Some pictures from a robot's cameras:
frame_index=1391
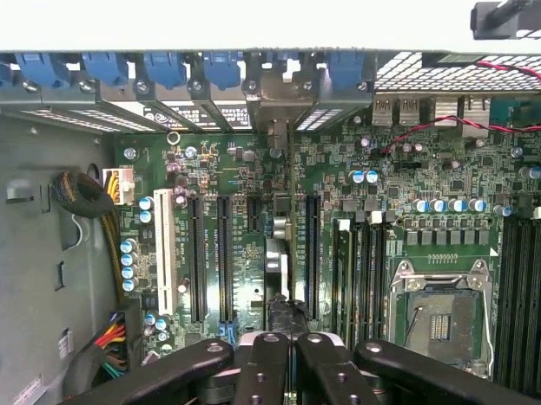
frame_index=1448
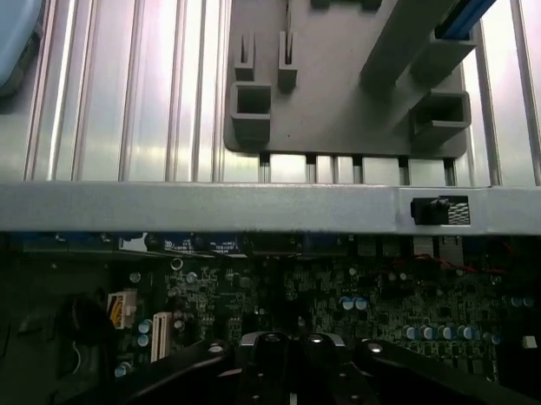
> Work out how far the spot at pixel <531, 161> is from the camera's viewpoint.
29.7 centimeters
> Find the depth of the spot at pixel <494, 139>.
30.0 centimeters
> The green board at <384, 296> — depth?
25.1 centimeters
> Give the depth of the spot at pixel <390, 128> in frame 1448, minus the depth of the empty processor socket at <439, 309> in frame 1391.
4.6 centimeters
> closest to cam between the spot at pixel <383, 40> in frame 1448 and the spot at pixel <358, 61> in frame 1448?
the spot at pixel <383, 40> in frame 1448
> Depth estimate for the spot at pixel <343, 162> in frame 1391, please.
23.8 centimeters
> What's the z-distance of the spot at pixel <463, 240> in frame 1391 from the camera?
24.1 centimeters
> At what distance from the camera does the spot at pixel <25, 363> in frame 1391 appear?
15.4 centimeters
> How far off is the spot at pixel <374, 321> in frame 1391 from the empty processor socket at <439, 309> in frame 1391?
4.9 centimeters
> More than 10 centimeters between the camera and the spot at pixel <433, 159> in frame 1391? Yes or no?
yes
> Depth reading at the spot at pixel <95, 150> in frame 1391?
21.9 centimeters
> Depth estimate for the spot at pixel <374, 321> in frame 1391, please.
24.7 centimeters
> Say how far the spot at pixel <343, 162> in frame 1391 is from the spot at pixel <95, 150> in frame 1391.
16.4 centimeters
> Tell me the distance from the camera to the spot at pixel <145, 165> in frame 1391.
23.4 centimeters
